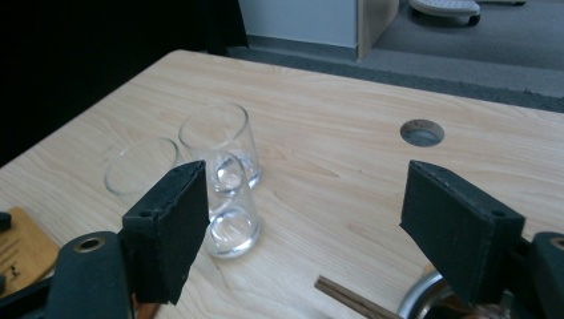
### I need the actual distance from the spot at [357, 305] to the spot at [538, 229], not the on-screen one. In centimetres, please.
I'd say 18.7 centimetres.

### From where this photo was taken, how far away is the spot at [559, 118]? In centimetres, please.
It's roughly 32.7 centimetres from the lens.

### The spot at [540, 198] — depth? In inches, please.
About 10.6 inches.

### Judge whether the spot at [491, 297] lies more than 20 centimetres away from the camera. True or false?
false

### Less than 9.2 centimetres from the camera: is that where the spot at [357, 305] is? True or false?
false

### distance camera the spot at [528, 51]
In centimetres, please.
I'd say 133.7 centimetres.

